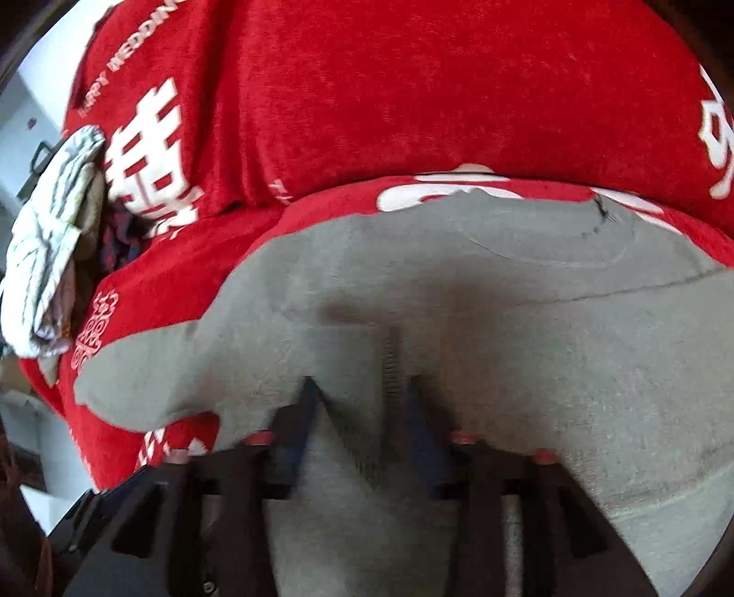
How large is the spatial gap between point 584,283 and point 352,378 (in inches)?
6.15

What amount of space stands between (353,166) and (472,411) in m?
0.258

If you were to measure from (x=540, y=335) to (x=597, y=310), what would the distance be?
0.046 metres

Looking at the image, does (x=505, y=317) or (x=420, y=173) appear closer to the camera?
(x=505, y=317)

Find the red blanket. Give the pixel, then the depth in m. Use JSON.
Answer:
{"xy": [367, 92], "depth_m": 0.186}

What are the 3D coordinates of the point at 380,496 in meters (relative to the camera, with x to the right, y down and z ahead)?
(0.010, 0.086, 0.113)

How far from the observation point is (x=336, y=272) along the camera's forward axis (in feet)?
0.667

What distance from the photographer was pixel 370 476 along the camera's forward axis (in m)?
0.120

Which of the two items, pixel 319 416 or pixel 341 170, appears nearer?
pixel 319 416

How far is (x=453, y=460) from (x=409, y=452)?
0.171 ft

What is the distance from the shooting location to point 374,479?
119 millimetres

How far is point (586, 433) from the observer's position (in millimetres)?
94

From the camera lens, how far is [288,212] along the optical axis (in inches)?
13.43

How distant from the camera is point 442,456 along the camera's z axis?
7.5 centimetres

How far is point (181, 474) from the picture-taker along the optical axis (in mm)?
59

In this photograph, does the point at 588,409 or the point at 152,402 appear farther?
the point at 152,402

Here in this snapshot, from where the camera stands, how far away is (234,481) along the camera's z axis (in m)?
0.062

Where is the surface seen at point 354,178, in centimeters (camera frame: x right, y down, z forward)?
(-0.6, -15.1, 29.2)
